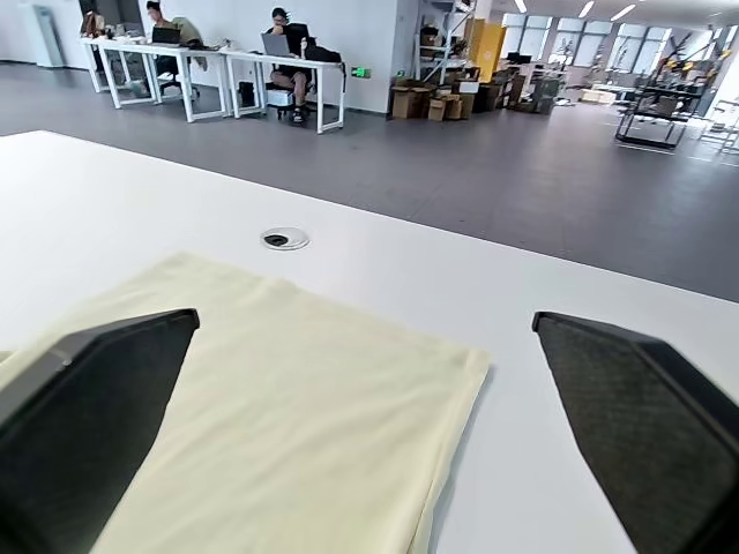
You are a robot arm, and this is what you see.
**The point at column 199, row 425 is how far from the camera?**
Approximately 8.5 inches.

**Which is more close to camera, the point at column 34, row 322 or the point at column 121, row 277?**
The point at column 34, row 322.

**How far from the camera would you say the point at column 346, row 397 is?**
Approximately 9.5 inches.

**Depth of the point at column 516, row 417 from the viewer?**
Approximately 9.4 inches.

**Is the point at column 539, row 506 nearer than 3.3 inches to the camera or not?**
No.

